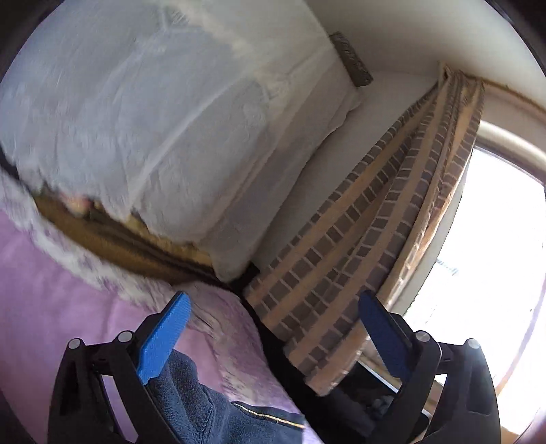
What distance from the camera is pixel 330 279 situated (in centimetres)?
55.1

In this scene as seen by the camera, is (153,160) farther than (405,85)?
No

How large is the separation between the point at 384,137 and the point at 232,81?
0.509 metres

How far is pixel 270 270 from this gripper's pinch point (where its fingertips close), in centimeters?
47.7

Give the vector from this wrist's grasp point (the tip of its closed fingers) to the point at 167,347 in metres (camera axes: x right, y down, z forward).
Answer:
(-0.050, 0.016, -0.052)

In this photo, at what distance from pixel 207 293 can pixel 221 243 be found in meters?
0.180

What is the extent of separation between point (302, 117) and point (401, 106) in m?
0.537

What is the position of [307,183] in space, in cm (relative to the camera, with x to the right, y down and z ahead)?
(12.5, -18.8, 77.8)

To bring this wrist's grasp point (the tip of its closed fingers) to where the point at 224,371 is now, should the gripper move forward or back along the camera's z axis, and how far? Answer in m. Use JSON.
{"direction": "forward", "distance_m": 0.243}

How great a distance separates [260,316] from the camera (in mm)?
561

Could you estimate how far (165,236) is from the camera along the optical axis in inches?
20.71

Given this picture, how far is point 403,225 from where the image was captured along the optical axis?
1.378 feet

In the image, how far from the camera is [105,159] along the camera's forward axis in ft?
1.139

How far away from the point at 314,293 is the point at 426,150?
515 mm

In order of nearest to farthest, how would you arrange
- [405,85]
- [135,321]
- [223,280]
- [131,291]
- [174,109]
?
[135,321], [131,291], [174,109], [223,280], [405,85]

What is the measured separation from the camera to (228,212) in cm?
65.5

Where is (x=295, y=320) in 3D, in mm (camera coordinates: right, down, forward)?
(55, 235, 529)

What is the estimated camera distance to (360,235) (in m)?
0.568

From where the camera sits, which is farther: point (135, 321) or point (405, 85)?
point (405, 85)

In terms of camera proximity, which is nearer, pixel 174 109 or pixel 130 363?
pixel 130 363

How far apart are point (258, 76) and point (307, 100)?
9.32 inches

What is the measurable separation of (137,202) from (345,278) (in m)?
0.539

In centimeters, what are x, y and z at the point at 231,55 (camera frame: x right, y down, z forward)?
(-12.1, -49.3, 42.3)

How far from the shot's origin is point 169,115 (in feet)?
1.299

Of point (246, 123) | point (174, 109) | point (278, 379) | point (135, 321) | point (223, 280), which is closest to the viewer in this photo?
point (135, 321)

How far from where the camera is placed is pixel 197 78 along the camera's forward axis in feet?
1.310

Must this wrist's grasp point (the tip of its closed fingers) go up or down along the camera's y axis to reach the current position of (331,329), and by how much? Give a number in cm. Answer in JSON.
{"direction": "down", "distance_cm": 18.2}
